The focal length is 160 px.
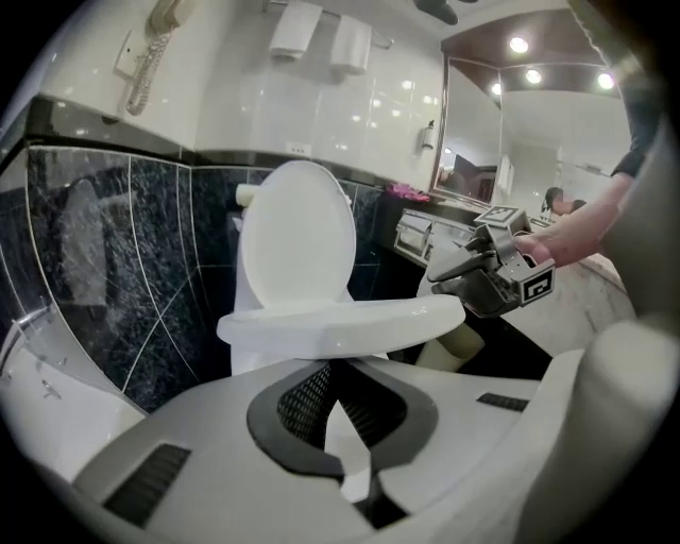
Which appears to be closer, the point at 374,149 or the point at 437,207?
the point at 437,207

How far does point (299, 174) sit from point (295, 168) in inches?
0.83

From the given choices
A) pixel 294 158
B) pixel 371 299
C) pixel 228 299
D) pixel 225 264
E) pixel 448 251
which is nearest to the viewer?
pixel 448 251

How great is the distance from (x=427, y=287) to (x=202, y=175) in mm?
921

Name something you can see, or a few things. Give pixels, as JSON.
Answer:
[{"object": "seat", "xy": [341, 324]}]

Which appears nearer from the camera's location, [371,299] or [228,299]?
[228,299]

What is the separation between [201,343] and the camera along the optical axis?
0.54 m

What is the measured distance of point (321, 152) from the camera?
0.57 m

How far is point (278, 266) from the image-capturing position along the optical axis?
46.4 centimetres

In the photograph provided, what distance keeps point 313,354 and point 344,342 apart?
21 millimetres

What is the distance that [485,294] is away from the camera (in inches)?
7.63

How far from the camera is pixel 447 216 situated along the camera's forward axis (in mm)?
437

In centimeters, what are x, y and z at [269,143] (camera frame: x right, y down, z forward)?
(-25.7, -47.8, 49.2)

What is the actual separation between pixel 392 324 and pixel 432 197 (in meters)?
1.03

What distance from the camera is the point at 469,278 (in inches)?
8.46

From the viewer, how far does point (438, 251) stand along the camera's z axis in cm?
47.2

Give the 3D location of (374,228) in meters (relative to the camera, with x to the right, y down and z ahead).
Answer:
(0.194, -0.211, 0.805)

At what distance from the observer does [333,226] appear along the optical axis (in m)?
0.51
